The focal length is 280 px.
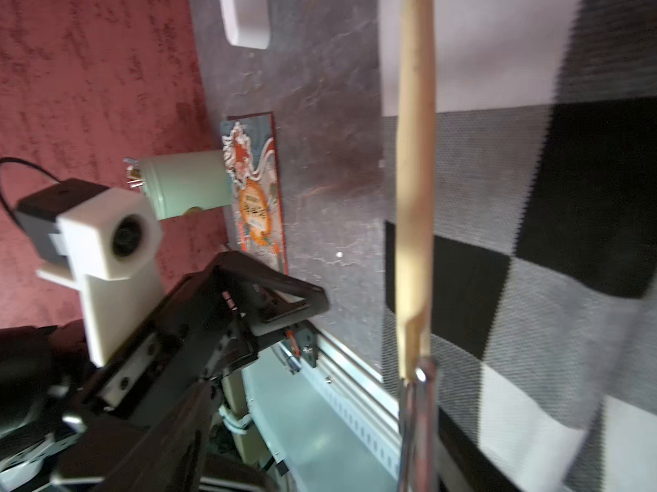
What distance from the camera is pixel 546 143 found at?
154 millimetres

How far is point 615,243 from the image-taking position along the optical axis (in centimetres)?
13.9

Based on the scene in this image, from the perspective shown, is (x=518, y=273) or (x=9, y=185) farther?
(x=9, y=185)

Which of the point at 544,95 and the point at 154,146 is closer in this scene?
the point at 544,95

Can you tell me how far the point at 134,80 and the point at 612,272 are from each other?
706 millimetres

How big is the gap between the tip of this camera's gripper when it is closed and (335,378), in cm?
33.3

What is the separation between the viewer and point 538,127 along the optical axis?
156mm

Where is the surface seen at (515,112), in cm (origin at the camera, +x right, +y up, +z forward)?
(10.1, 6.9, 16.3)

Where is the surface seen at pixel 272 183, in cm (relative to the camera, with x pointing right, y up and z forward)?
(-8.4, 8.5, 39.5)

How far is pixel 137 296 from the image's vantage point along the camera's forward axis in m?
0.152

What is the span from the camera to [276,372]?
23.70 inches

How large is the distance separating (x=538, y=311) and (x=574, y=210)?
59 mm

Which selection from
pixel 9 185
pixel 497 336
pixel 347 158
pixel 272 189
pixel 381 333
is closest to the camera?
pixel 497 336

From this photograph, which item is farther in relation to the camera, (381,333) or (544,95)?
(381,333)

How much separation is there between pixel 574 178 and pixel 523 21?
7.9 cm

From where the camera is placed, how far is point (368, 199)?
265mm

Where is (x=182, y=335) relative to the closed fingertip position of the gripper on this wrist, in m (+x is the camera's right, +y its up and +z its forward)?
(-0.081, -0.003, 0.068)

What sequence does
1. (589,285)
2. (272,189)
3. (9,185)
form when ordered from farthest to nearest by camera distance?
(9,185) → (272,189) → (589,285)

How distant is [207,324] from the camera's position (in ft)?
0.600

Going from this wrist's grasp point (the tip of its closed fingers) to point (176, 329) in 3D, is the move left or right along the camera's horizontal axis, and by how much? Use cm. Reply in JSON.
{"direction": "left", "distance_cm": 8.2}

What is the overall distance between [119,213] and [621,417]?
273mm

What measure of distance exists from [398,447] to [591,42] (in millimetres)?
354

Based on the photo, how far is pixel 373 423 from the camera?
0.353m

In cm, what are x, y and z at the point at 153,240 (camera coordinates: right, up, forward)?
(-9.2, 0.2, 13.5)

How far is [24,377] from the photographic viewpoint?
14.1 cm

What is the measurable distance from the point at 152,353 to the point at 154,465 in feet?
0.372

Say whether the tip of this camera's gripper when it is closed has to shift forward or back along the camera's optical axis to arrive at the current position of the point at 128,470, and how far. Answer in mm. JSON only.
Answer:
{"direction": "back", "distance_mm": 38}
